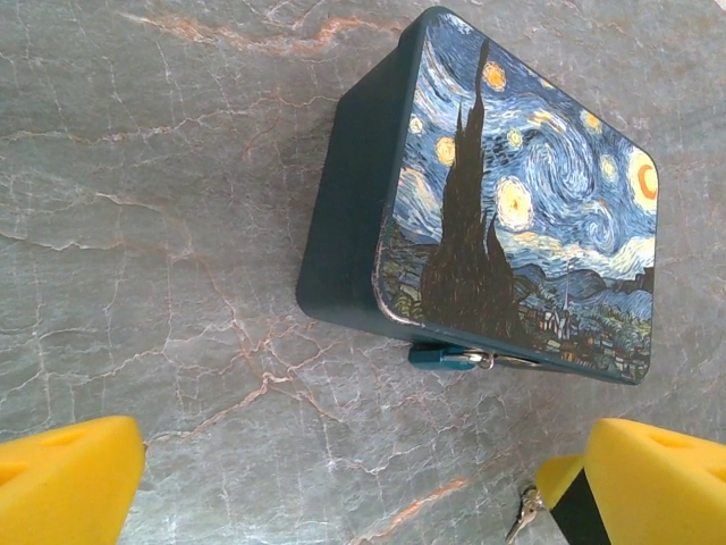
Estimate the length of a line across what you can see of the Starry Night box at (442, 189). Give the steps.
Real size ≈ 18.0 cm
Opposite edges: (325, 164), (653, 236)
Apparent size = √((653 - 325)² + (236 - 164)²) = 336 px
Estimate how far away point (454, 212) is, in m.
0.17
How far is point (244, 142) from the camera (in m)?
0.21
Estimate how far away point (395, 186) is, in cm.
15.7
